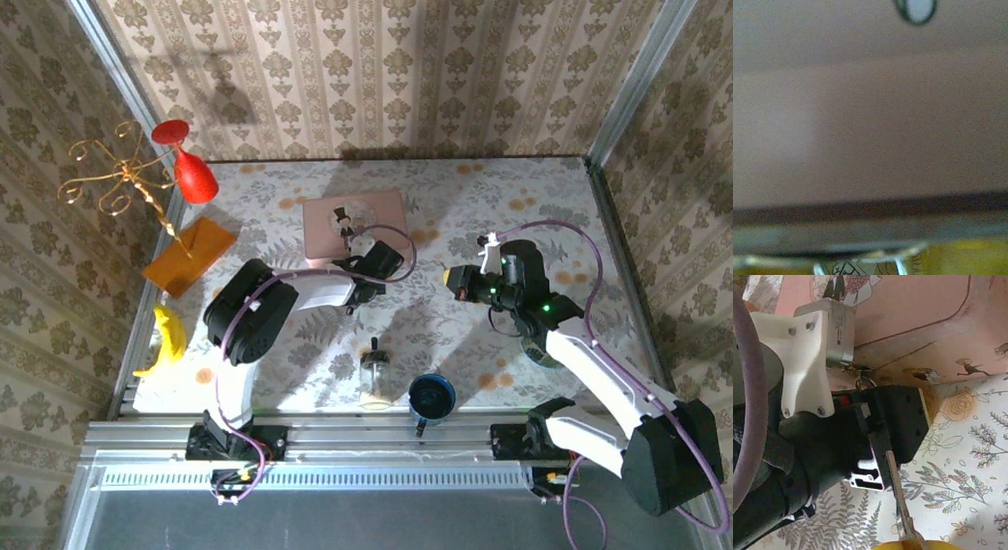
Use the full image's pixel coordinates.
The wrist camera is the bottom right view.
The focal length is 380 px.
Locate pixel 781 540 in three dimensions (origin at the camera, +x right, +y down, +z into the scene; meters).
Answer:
(-0.098, 0.140, 0.424)

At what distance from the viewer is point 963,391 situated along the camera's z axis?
30.5 cm

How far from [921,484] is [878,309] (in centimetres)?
14.2

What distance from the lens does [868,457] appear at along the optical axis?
250 mm

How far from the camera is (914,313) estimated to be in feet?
0.808

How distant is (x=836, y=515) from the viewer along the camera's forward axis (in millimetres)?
371

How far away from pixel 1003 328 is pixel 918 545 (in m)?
0.188

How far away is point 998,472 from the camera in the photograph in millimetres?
261

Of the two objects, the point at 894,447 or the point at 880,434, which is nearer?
the point at 880,434

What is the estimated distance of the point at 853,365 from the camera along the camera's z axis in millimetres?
298

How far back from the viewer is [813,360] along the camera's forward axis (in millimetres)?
238

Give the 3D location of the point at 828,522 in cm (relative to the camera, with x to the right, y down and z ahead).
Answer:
(-4.1, 10.8, 37.6)

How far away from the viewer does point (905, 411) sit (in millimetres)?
272

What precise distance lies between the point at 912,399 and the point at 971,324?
7.9 centimetres

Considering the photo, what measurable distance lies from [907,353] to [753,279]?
0.563 meters

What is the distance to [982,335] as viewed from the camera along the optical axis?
0.232m

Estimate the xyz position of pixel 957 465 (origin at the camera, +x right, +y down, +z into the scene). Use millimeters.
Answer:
(67, 41, 288)

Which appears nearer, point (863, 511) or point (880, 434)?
point (880, 434)

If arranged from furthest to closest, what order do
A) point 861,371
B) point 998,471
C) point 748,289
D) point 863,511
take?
point 748,289
point 863,511
point 861,371
point 998,471

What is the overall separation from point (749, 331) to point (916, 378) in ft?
0.640

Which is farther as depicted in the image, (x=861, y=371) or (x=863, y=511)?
(x=863, y=511)

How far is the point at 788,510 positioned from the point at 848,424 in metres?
0.065

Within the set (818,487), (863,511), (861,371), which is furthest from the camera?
(863,511)
